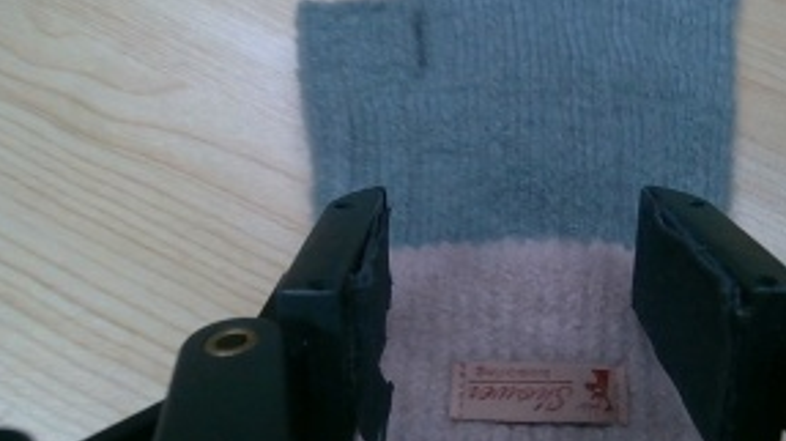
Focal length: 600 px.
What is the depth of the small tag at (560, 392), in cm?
10.8
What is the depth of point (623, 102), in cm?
14.5
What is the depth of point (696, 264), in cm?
7.7
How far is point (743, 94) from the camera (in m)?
0.15
